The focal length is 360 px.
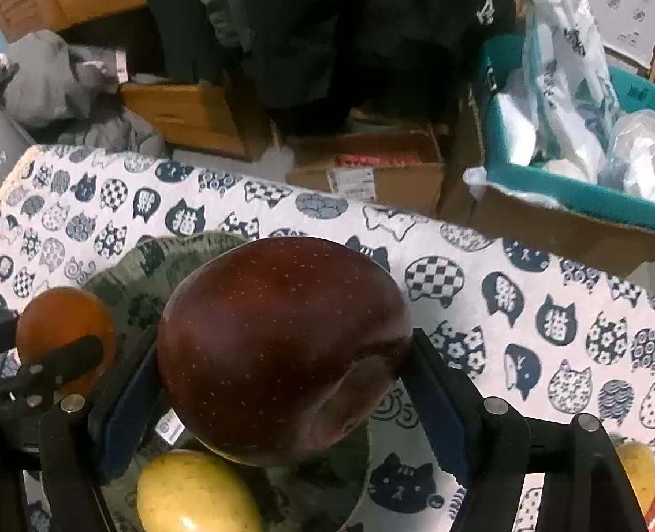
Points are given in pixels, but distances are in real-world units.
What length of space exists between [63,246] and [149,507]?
0.936ft

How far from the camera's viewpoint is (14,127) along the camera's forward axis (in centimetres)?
36.2

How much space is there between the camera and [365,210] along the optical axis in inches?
10.27

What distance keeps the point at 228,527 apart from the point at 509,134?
45.4 cm

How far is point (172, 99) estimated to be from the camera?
66.7cm

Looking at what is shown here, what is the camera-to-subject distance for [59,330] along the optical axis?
14.6cm

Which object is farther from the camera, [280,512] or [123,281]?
[123,281]

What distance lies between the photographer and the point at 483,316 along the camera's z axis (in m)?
0.207

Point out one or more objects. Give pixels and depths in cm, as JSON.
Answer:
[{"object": "plate", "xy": [300, 531], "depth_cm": 17.0}]

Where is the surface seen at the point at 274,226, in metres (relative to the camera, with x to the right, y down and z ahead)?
(-0.040, -0.030, 0.266)

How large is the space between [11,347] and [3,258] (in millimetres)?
251

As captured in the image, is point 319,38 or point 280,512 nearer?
point 280,512

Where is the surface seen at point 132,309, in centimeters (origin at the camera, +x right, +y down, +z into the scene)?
(-16.3, 3.9, 26.8)

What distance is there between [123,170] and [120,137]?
0.509m

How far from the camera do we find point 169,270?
0.272m

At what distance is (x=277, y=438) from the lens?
0.088 m

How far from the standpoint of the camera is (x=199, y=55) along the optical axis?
42.7 cm

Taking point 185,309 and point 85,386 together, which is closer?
point 185,309
